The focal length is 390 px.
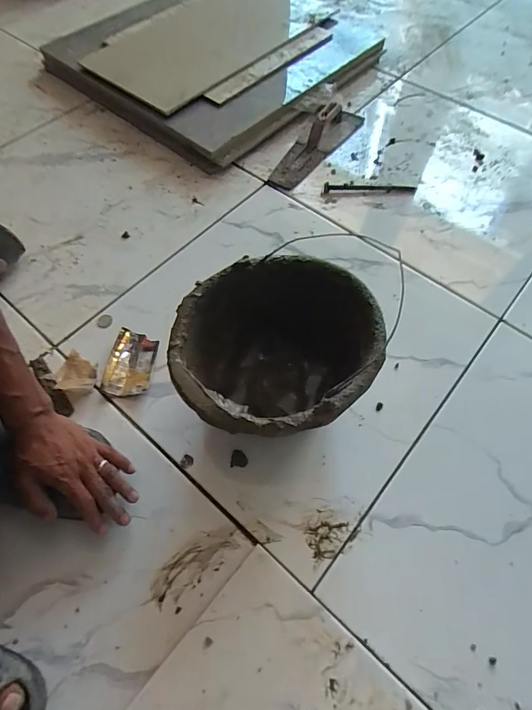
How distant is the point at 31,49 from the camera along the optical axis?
1.009 metres

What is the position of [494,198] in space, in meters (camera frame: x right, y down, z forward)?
(0.451, -0.308, 0.779)

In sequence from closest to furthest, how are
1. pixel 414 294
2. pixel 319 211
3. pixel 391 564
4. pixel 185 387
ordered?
pixel 185 387
pixel 391 564
pixel 414 294
pixel 319 211

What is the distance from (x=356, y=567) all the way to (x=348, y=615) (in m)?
0.050

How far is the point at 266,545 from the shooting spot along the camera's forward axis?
483 mm

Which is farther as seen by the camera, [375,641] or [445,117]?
[445,117]

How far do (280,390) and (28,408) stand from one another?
0.316m

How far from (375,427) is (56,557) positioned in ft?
1.441

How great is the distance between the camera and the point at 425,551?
1.580 feet

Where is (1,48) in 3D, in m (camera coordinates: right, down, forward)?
(-0.727, -0.840, 1.085)

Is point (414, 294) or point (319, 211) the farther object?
point (319, 211)

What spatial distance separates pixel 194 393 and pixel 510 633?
0.443m

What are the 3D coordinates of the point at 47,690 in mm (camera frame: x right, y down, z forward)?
(-229, 351, 414)

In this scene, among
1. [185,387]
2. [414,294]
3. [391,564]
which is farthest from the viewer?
[414,294]

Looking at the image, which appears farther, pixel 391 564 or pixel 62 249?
pixel 62 249

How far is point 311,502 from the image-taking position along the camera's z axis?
50.7 cm

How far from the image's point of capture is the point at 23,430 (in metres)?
0.443

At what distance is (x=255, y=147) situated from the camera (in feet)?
2.756

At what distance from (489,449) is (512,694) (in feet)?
0.871

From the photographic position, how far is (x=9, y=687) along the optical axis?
0.393m

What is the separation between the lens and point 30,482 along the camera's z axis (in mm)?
443

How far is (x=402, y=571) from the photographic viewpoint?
0.472 meters

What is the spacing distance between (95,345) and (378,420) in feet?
1.459
